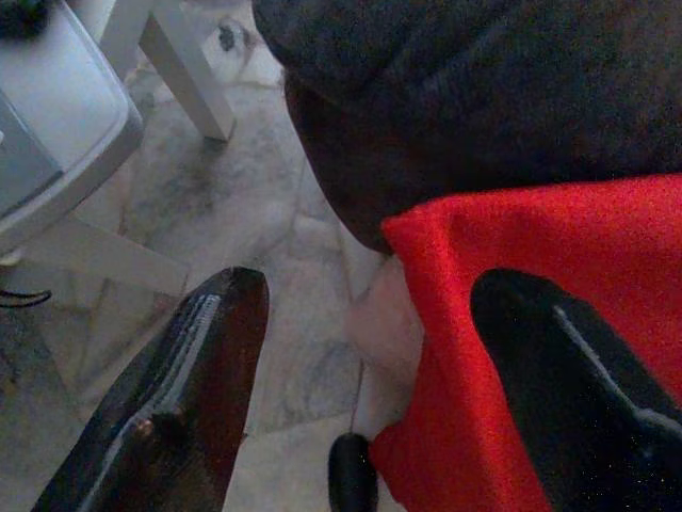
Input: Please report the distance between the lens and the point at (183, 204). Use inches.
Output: 29.3 in
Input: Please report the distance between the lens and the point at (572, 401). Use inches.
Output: 2.6 in
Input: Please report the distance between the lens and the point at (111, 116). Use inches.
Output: 13.2 in
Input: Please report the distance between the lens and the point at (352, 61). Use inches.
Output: 5.6 in
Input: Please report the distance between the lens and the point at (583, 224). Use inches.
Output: 5.8 in
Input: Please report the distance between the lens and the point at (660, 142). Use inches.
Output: 5.6 in
